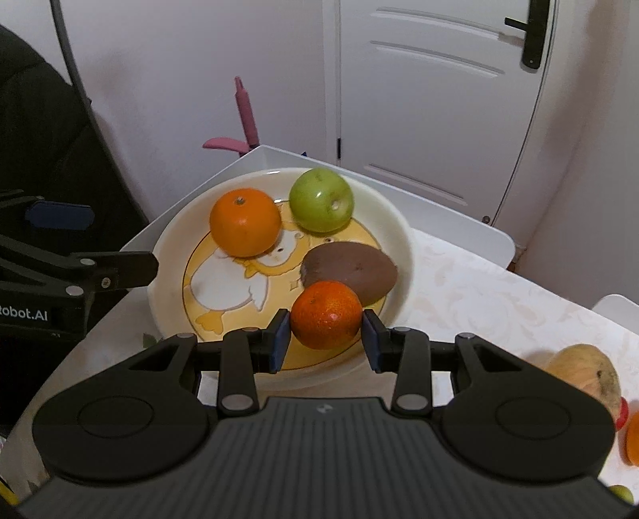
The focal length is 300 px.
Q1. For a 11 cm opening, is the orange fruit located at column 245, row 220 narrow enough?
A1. yes

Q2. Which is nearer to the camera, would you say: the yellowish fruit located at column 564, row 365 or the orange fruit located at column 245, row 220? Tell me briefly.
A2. Going with the yellowish fruit.

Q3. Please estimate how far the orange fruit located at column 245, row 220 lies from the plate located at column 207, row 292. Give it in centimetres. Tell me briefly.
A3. Around 6.3 cm.

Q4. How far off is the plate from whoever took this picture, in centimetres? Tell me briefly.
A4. It's about 21.6 cm away.

